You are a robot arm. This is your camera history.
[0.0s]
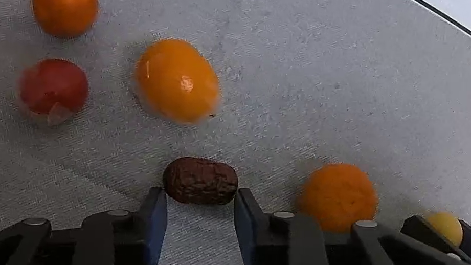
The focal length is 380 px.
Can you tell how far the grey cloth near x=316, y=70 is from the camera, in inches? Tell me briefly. Depth: 8.6 inches.
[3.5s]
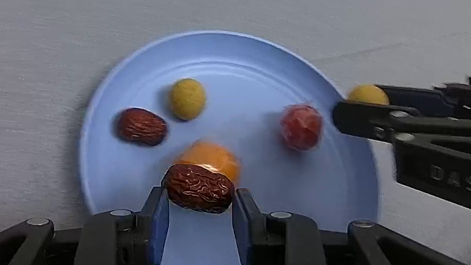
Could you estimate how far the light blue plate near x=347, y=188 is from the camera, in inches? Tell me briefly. Maybe 10.2 inches.
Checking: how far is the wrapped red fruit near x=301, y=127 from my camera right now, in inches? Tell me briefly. About 10.1 inches from the camera.
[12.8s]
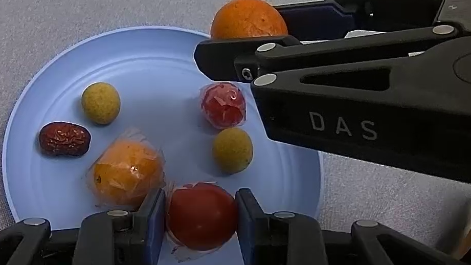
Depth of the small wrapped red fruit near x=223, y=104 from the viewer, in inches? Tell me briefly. 10.0 inches or so.
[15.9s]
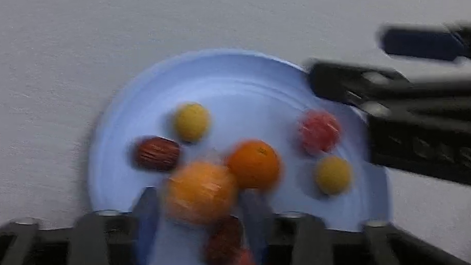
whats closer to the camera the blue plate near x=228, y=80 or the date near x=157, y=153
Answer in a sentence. The nearer one is the date.
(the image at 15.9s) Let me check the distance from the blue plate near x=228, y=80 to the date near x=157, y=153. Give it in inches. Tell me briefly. About 3.4 inches apart.
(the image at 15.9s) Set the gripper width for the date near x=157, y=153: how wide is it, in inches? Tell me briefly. The date near x=157, y=153: about 1.2 inches.
